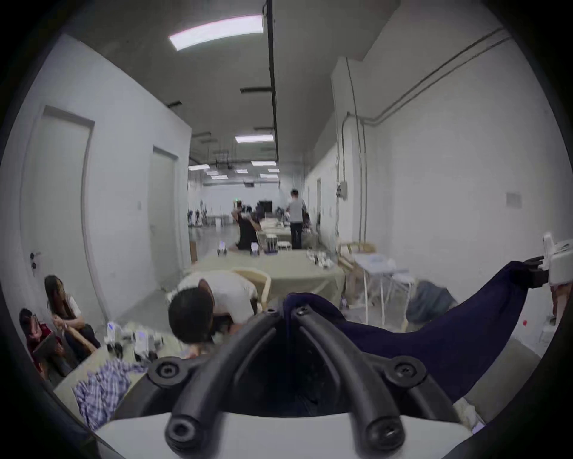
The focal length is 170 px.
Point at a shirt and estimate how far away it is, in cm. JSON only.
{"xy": [297, 206], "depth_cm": 476.5}
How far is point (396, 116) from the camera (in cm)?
229.3
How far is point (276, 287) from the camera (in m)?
1.820
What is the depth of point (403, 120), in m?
2.147
